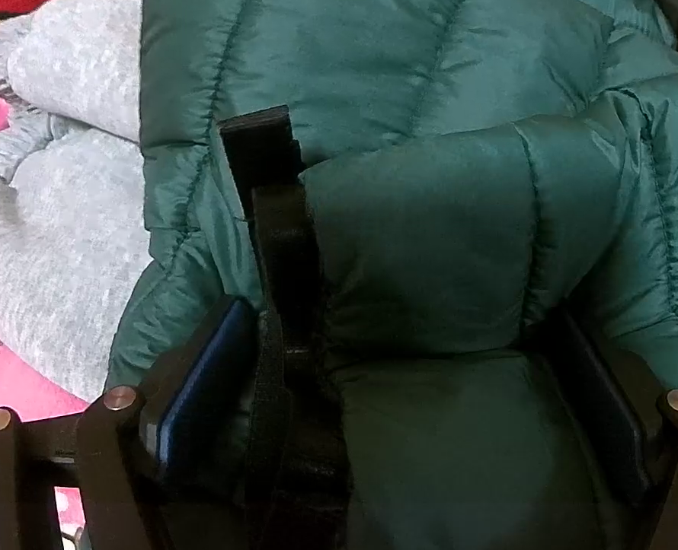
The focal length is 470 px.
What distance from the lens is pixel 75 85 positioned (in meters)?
0.172

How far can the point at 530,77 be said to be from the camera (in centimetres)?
10.1

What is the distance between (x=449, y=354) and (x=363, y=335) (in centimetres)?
2.0

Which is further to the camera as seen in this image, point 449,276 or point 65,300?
point 65,300

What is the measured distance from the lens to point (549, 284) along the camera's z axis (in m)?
0.092

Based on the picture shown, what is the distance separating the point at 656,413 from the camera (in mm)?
63

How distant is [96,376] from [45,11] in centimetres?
18.8

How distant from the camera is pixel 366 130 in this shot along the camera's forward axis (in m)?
0.107

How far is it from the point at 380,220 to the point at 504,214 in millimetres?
23

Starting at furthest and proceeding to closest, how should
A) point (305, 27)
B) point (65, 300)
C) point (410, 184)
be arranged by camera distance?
point (65, 300) > point (305, 27) > point (410, 184)

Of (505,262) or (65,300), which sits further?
(65,300)

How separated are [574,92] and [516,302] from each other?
0.189ft

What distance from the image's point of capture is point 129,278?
148 mm

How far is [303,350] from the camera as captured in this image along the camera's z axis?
0.093 meters

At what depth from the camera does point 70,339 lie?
138 millimetres

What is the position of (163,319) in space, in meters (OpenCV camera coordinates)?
(-0.041, 0.012, 0.105)

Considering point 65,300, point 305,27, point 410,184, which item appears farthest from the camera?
point 65,300

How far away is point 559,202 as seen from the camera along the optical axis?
0.083 meters

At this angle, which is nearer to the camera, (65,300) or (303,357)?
(303,357)

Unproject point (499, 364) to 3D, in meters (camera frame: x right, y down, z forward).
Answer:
(0.033, 0.020, 0.096)

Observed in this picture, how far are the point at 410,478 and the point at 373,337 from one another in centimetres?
3.0

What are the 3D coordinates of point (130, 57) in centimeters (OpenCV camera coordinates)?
(-9.2, -8.7, 17.1)

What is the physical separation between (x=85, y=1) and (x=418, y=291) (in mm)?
224
